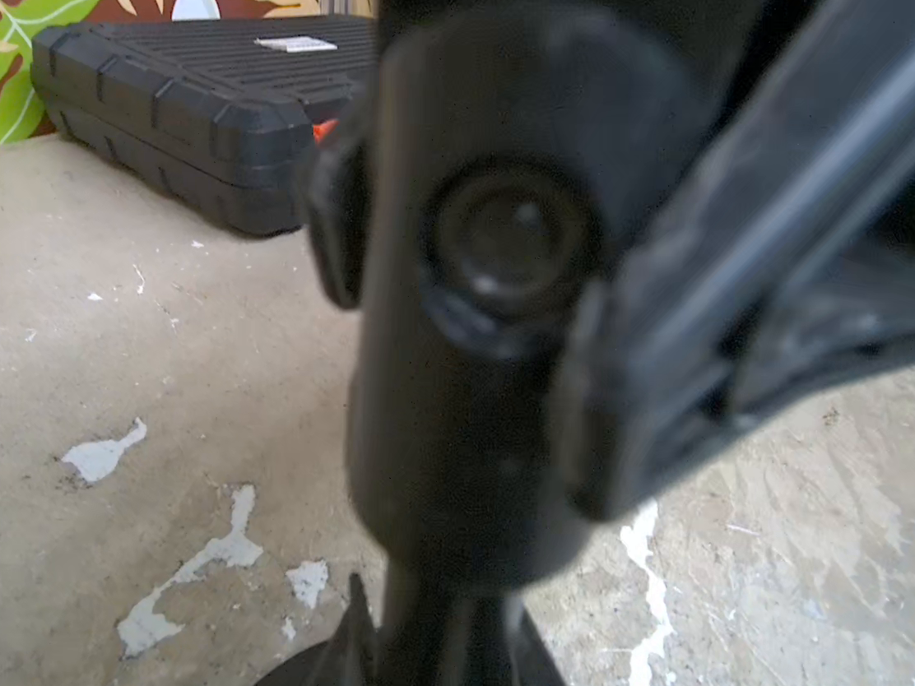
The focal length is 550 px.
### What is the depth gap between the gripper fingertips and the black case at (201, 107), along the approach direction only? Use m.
0.289 m

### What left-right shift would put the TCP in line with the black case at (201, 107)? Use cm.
14.3 cm left

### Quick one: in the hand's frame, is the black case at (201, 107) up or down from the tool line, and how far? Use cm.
4.5 cm up

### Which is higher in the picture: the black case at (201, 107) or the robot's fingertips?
the black case at (201, 107)

